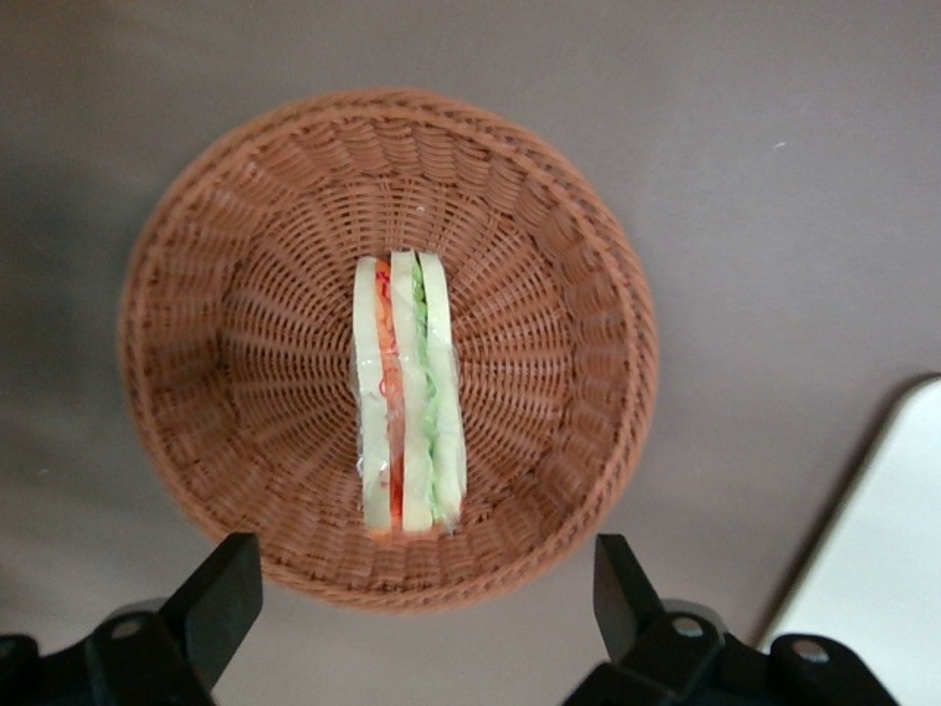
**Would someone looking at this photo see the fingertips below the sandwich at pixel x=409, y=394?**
Yes.

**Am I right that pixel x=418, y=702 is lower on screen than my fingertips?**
Yes.

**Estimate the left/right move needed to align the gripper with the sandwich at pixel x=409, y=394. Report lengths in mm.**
Left 20 mm.

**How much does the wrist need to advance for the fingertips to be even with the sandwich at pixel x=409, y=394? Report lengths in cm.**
13.3 cm.

